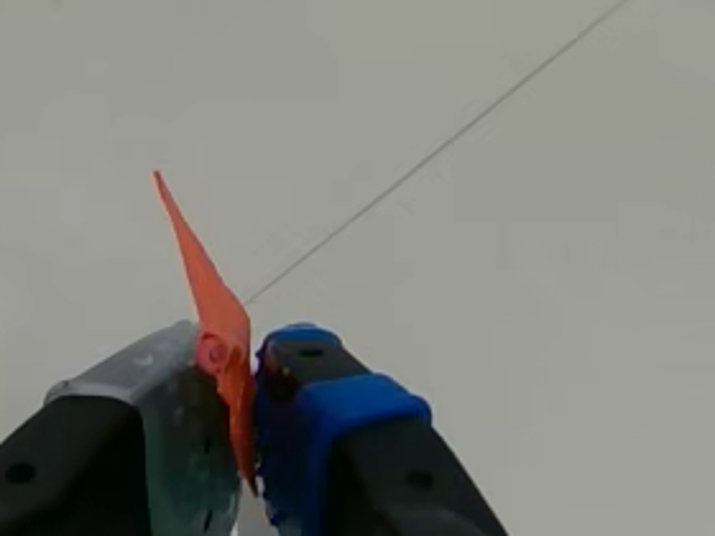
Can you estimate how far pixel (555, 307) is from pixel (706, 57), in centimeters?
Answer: 14.6 cm
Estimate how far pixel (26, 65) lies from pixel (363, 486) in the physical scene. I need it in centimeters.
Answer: 39.5 cm
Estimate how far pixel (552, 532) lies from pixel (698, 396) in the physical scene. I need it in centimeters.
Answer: 6.9 cm
